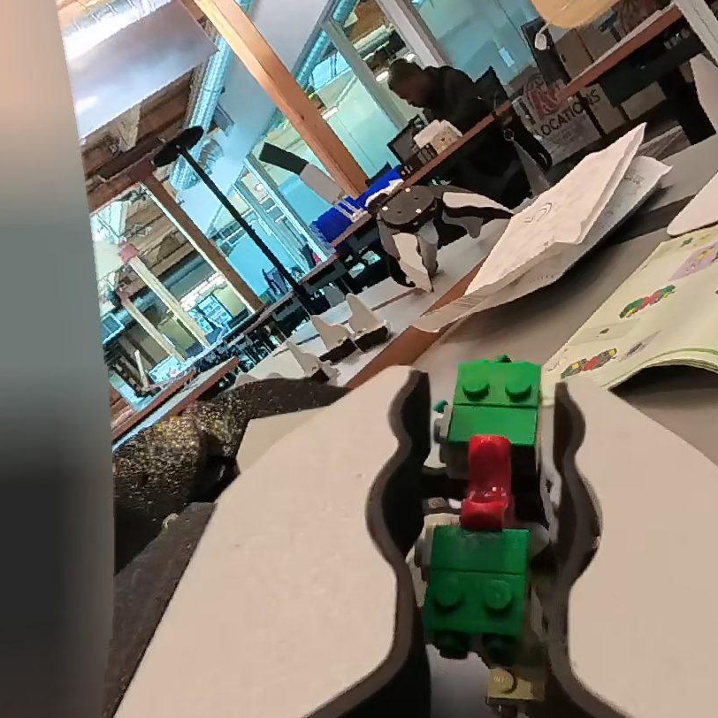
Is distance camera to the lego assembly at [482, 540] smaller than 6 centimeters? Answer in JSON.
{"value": false}

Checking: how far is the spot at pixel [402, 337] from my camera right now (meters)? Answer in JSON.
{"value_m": 0.732}

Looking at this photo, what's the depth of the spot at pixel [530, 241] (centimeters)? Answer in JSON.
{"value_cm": 55.9}

